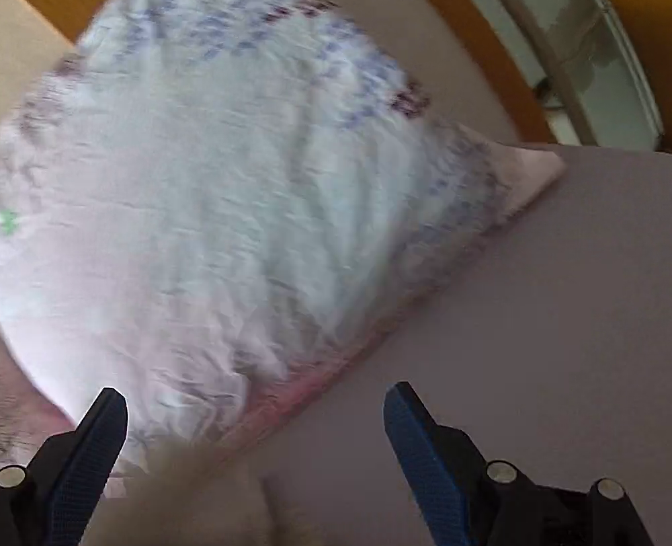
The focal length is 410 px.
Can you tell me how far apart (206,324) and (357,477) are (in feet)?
0.481

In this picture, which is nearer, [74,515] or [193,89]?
[74,515]

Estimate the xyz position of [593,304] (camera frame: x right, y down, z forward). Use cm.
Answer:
(15.2, 1.7, 20.8)

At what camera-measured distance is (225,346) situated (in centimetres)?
28.7

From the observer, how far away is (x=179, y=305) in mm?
271

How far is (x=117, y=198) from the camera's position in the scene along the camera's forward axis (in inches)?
9.70

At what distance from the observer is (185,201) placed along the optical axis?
254 mm

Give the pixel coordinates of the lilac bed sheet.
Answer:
(627,329)

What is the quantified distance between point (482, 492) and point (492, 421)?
0.448 feet

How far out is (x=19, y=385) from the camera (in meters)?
0.290

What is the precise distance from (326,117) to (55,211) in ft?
0.659

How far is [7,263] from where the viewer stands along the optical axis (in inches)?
10.00

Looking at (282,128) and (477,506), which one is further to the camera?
(282,128)

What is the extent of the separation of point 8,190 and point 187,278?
16.8 centimetres

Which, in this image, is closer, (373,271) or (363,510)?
(363,510)

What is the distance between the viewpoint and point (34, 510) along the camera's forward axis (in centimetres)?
5.4

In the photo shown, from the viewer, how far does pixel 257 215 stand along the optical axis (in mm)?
266

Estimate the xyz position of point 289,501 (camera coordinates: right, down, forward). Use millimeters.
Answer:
(-23, 140, 226)
